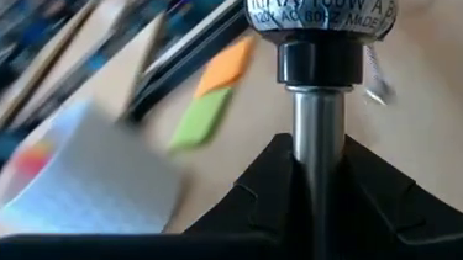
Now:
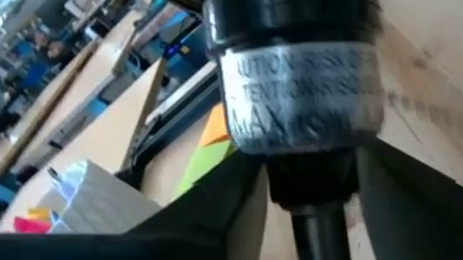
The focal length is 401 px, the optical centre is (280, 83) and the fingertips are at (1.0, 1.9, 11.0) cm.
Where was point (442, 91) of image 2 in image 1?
[440, 33]
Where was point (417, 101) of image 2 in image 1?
[415, 43]
